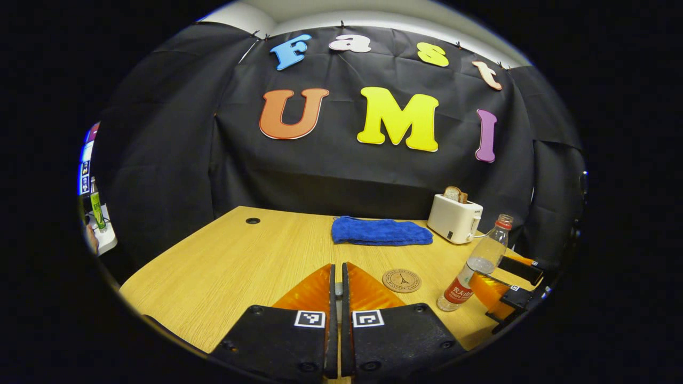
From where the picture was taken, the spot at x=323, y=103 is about 0.614 meters away.
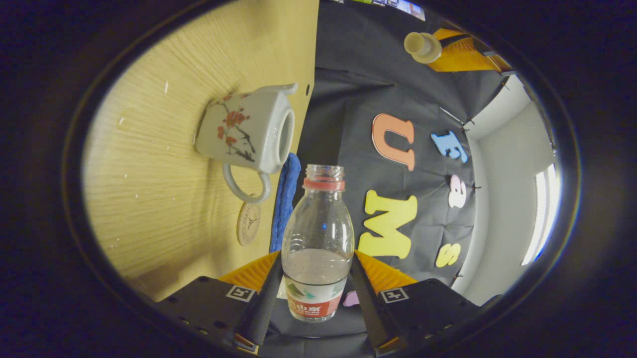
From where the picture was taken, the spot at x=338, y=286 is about 0.117 meters away.
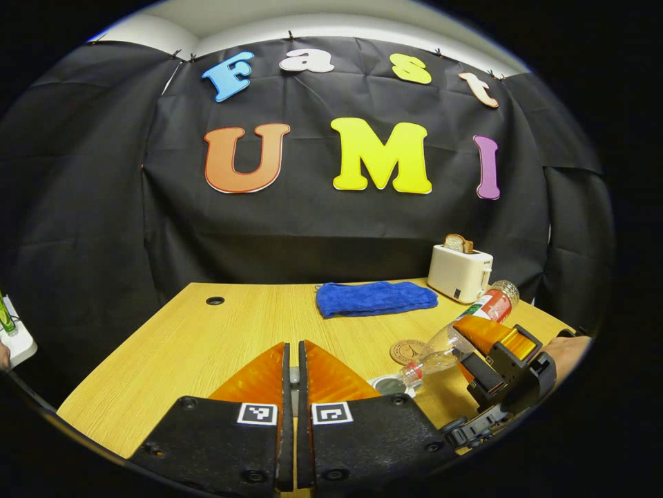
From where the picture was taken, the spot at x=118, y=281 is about 0.440 meters away.
